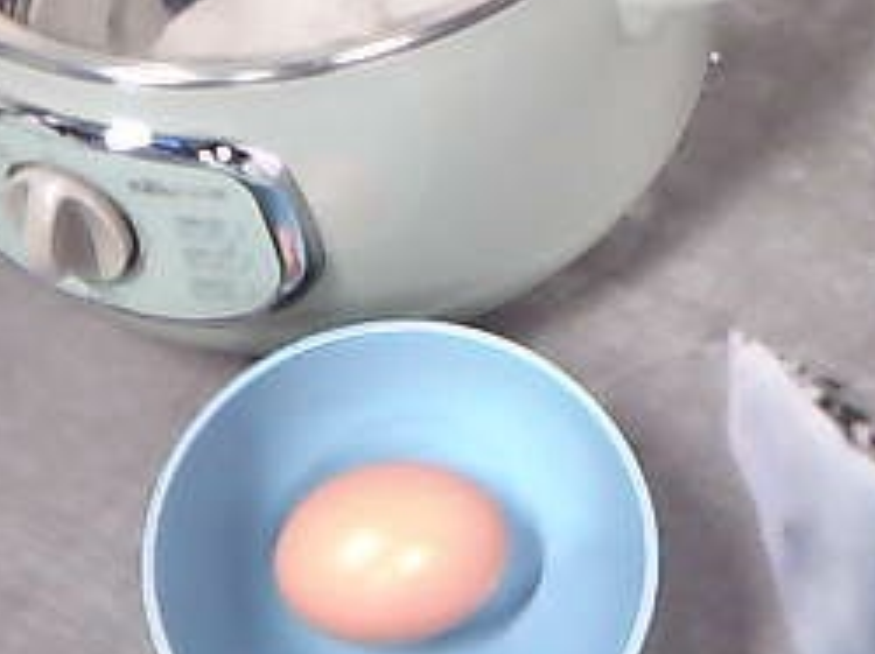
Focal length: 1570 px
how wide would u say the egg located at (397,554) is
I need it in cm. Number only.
5.8
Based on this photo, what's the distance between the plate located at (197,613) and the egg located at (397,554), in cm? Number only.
5.1
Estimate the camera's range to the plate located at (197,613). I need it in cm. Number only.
38.7
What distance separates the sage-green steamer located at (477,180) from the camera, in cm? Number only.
39.8
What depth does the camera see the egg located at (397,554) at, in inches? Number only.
15.1
